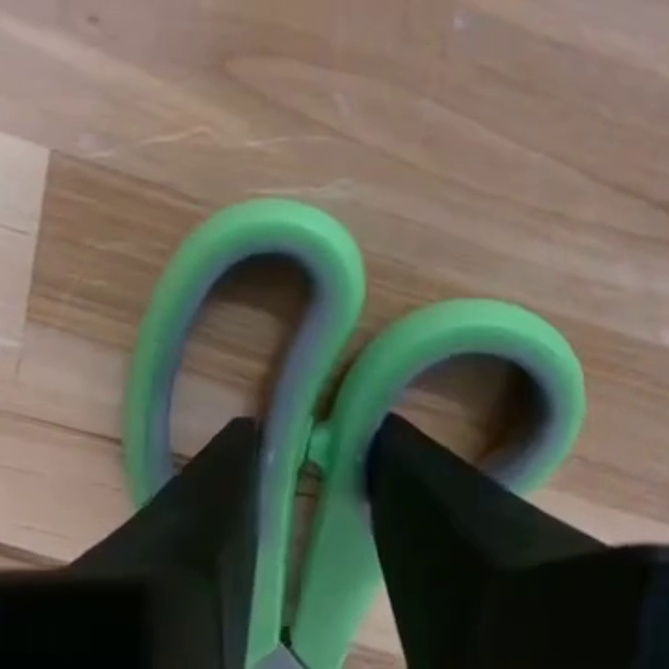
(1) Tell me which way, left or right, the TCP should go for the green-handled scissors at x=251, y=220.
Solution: left
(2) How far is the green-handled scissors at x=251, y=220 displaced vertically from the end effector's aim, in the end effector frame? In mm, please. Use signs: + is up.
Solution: 39
